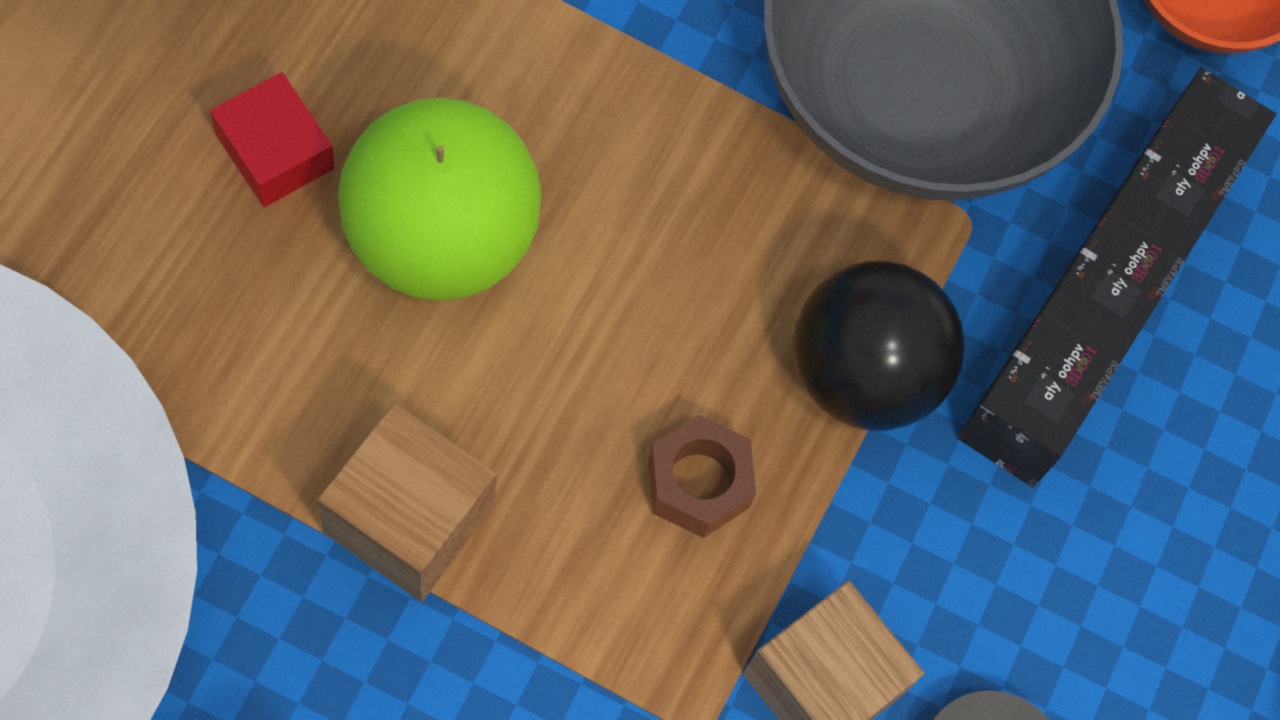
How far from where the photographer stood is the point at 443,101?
2.767ft

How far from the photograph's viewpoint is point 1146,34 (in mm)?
954

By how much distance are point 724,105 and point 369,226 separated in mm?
176

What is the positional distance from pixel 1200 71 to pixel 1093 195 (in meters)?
0.067

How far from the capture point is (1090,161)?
0.930m

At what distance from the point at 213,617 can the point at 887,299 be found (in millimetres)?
283

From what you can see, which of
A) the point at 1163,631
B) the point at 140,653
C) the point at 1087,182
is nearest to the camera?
the point at 140,653

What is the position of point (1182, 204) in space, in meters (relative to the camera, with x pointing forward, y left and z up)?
(0.878, -0.218, 0.063)

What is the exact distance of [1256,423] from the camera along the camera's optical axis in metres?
0.896

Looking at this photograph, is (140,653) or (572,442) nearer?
(140,653)

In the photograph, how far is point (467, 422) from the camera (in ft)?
2.836

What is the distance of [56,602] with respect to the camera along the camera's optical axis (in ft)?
2.701

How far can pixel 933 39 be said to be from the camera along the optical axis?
0.937 m

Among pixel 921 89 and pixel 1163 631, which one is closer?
pixel 1163 631

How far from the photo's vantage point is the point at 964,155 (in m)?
0.917

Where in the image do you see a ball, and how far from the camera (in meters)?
[878,345], 0.821 meters

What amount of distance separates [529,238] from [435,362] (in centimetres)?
6.6

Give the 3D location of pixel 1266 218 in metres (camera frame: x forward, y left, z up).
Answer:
(0.928, -0.266, 0.060)
